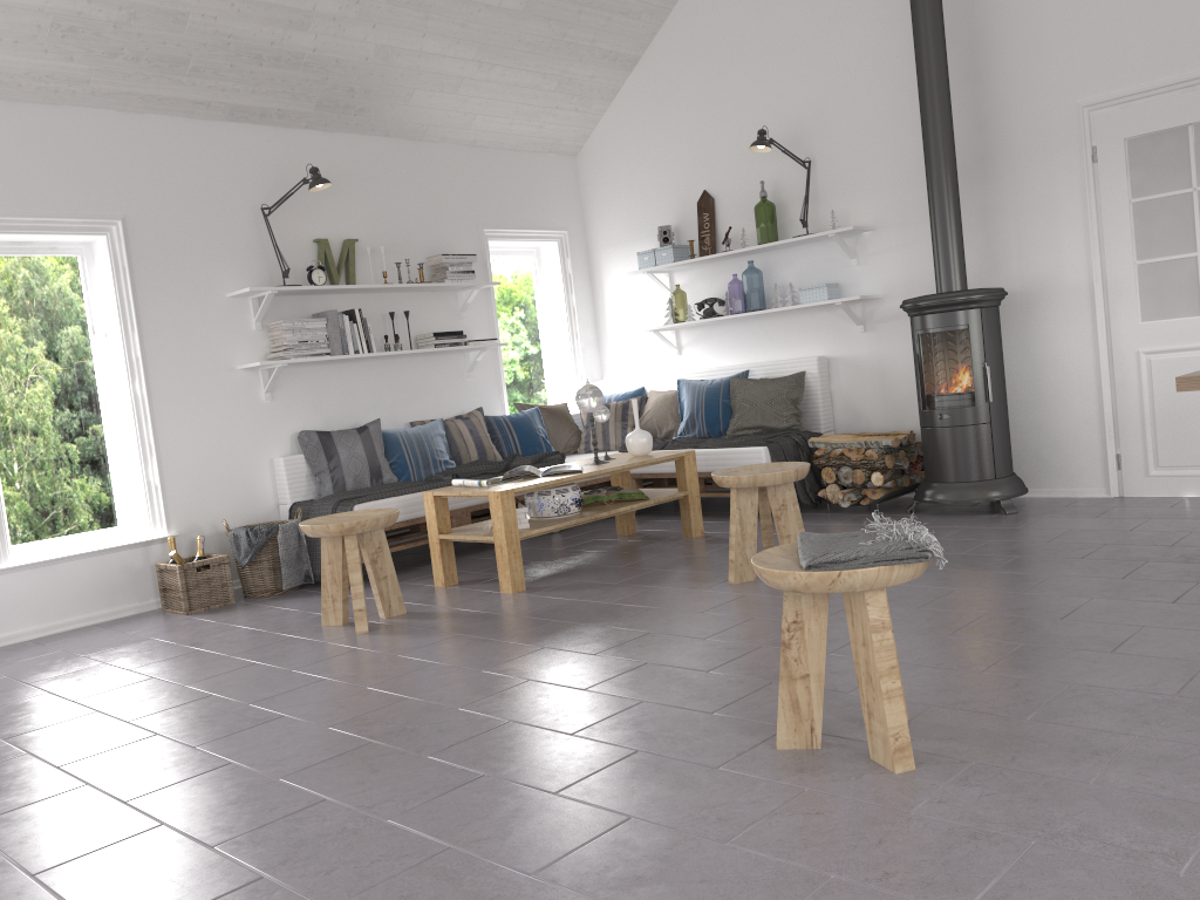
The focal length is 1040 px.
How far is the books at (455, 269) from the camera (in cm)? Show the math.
Opposite edges: (434, 269), (475, 269)
Actual span ≈ 27.5 cm
Apparent span = 475 − 434 = 41 px
Depth = focal length × actual span ÷ apparent span = 1040 × 27.5 ÷ 41 = 697.6 cm
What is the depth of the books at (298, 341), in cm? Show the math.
Opposite edges: (270, 341), (327, 341)
Actual span ≈ 33.6 cm
Apparent span = 327 − 270 = 57 px
Depth = focal length × actual span ÷ apparent span = 1040 × 33.6 ÷ 57 = 613.1 cm
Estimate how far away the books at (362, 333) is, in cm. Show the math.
Opposite edges: (358, 308), (365, 353)
Actual span ≈ 27.8 cm
Apparent span = √((365 − 358)² + (353 − 308)²) = 46 px
Depth = focal length × actual span ÷ apparent span = 1040 × 27.8 ÷ 46 = 628.5 cm
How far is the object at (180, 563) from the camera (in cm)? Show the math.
Opposite edges: (168, 537), (186, 594)
Actual span ≈ 31.4 cm
Apparent span = √((186 − 168)² + (594 − 537)²) = 60 px
Depth = focal length × actual span ÷ apparent span = 1040 × 31.4 ÷ 60 = 544.3 cm
